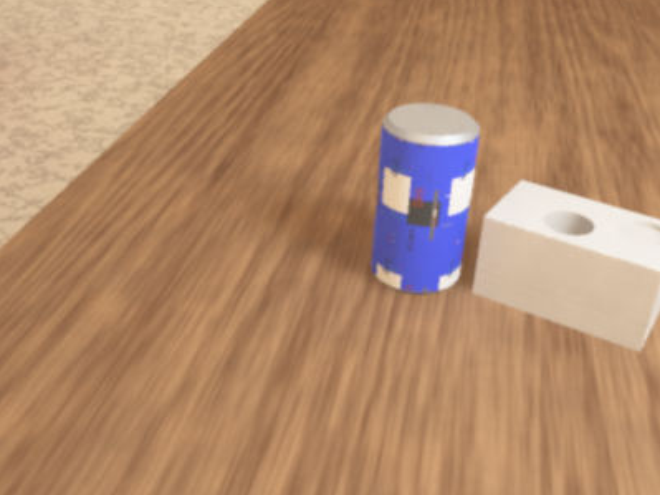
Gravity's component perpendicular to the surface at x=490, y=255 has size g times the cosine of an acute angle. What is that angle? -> 90°
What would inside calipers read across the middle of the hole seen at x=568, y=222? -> 0.036m
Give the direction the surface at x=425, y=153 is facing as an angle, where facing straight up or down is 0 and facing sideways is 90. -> 89°
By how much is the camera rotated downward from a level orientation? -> 30°
